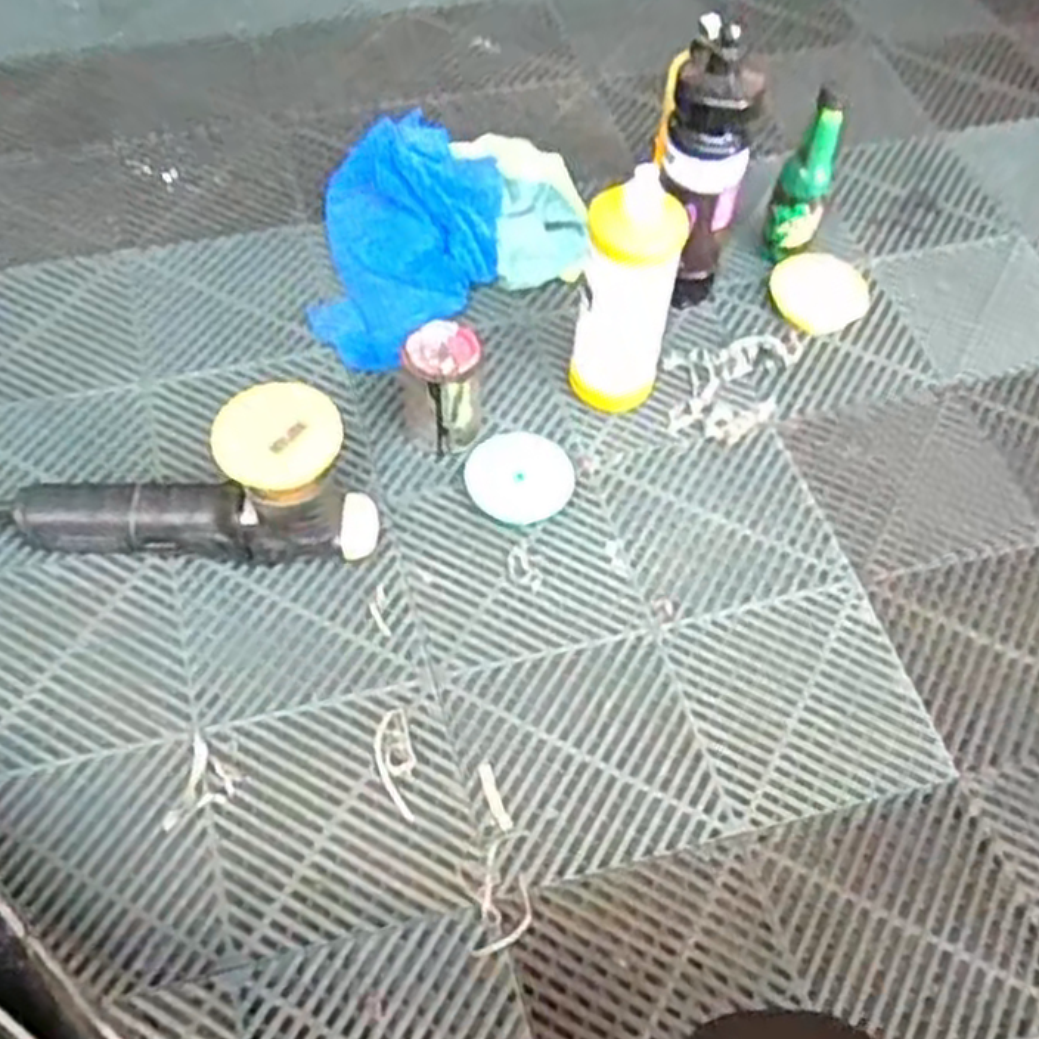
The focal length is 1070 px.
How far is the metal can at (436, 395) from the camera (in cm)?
99.1
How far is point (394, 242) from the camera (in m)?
1.067
